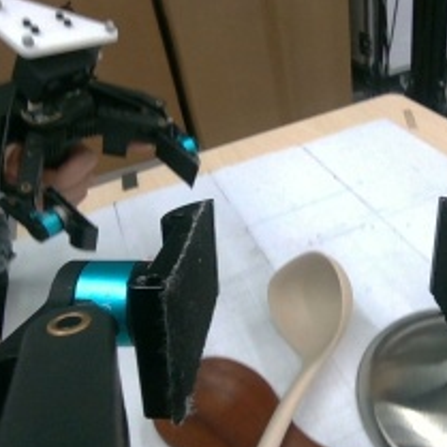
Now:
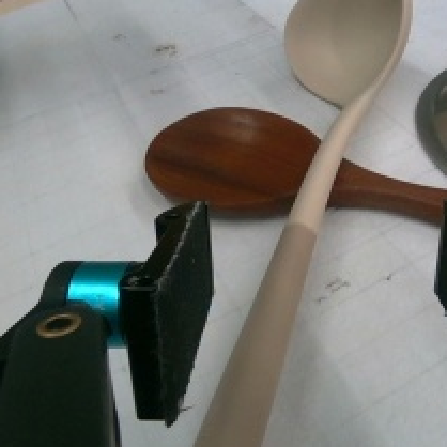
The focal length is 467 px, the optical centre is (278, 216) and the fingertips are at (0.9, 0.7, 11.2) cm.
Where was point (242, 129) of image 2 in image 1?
[227, 378]
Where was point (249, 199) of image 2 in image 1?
out of view
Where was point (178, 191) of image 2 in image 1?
[173, 437]
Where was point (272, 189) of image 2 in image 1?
[239, 445]
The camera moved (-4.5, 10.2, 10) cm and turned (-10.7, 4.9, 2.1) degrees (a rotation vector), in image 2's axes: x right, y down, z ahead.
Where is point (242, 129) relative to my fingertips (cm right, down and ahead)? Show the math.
Same point in image 1: (227, 378)
Lens distortion: small
Without the rotation = (227, 378) rotated by (10.7, -4.9, -2.1) degrees = (194, 289)
Parallax in y = 289 - 129 = 160 px
Pixels from centre = 289 - 216 = 73 px
Depth = (focal length * move down - pixels from centre * move ahead) / parallax = (467 * 10.2 - 73 * 10) / 160 = (4763.4 - 730) / 160 = 4033.4 / 160 = 25.2 cm
Right of the camera = (x - centre x) * depth / focal length = (242 - 278) * 25.2 / 467 = -1.9 cm
Down from the camera = (y - centre y) * depth / focal length = (129 - 216) * 25.2 / 467 = -4.7 cm
Offset = (right, down, depth) - fingertips = (-1.9, -4.7, 25.2) - (0.9, 0.7, 11.2) = (-2.8, -5.4, 14.0) cm
Between the fingers? no
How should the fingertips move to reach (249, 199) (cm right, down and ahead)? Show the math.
Same point in image 1: out of view, so can't triangulate
Depth by eye ≈ 21.1 cm
Right of the camera = (x - centre x) * depth / focal length = (249 - 278) * 21.1 / 467 = -1.3 cm
Down from the camera = (y - centre y) * depth / focal length = (199 - 216) * 21.1 / 467 = -0.8 cm
Offset = (right, down, depth) - fingertips = (-1.3, -0.8, 21.1) - (0.9, 0.7, 11.2) = (-2.2, -1.5, 9.9) cm
Between the fingers? no
